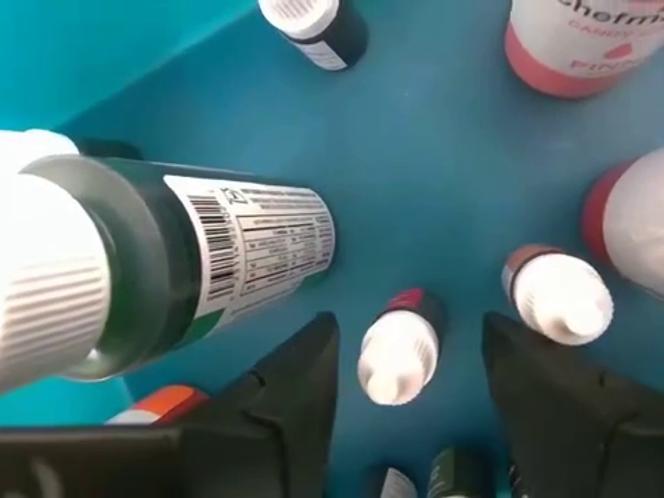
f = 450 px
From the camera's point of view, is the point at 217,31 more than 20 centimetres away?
No

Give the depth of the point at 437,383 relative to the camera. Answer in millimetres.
130

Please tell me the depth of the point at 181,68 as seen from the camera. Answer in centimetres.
14.6

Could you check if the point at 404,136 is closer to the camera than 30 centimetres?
Yes

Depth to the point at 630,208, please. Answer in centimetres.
8.0

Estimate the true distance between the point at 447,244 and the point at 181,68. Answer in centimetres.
9.9

